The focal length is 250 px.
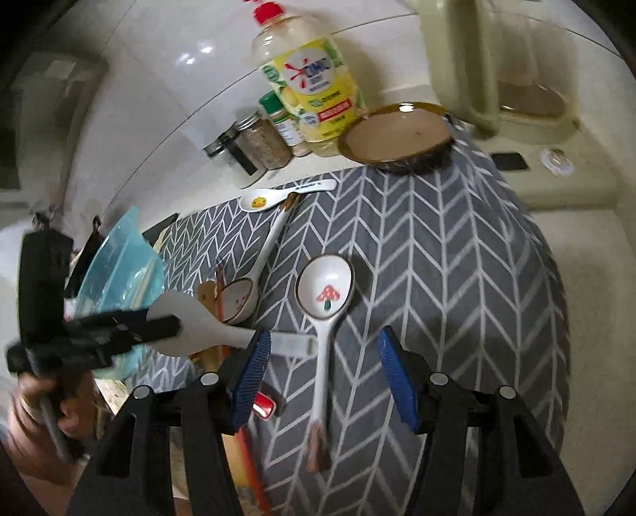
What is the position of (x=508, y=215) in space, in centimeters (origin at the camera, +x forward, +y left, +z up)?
(14.1, -13.6, 3.9)

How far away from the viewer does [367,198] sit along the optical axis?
0.238 meters

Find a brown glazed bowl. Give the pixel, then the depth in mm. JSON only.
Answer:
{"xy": [398, 137], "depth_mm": 254}

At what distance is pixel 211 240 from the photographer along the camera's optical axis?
34.1cm

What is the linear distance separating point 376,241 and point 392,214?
0.032m

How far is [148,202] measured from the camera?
0.583 meters

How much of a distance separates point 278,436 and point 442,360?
12.6cm

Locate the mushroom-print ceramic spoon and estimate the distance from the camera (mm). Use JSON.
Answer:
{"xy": [324, 294], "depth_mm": 195}

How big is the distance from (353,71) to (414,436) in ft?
1.335

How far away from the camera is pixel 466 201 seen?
0.184m

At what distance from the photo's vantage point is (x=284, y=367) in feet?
0.592

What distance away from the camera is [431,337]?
147 mm

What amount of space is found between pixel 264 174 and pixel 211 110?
0.565ft

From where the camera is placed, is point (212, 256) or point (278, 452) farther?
point (212, 256)

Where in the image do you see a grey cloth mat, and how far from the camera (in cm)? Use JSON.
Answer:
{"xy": [457, 246], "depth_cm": 16.9}

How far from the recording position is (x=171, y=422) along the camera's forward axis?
5.8 centimetres

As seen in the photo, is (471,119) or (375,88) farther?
(375,88)

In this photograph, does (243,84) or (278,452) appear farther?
(243,84)

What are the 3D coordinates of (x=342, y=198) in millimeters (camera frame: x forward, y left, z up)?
(255, -20, 75)

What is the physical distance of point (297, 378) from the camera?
6.69 inches

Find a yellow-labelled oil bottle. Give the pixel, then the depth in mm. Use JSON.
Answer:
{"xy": [314, 91], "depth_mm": 228}
